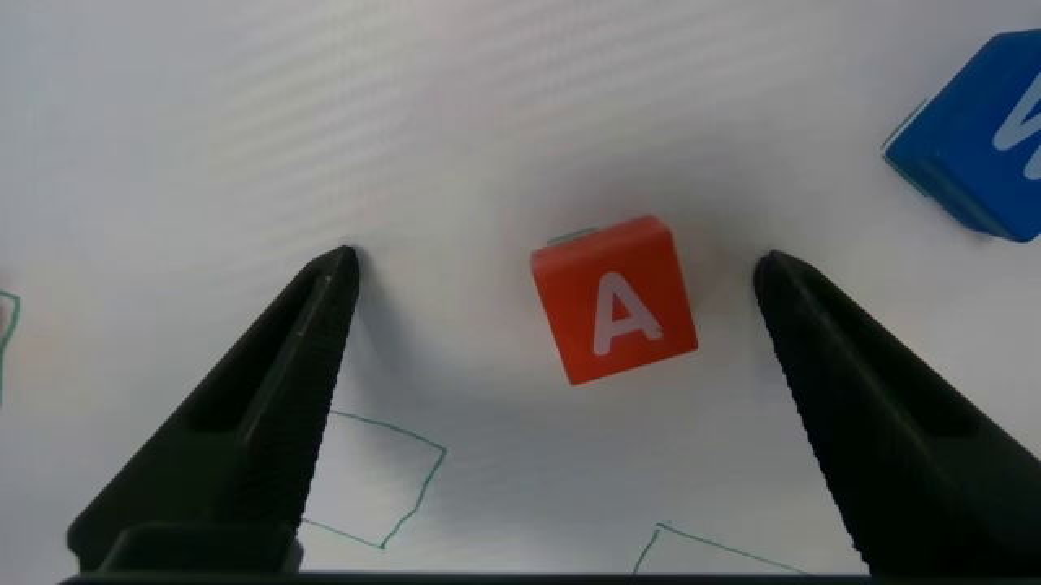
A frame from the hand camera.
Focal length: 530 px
can see the cube: yes
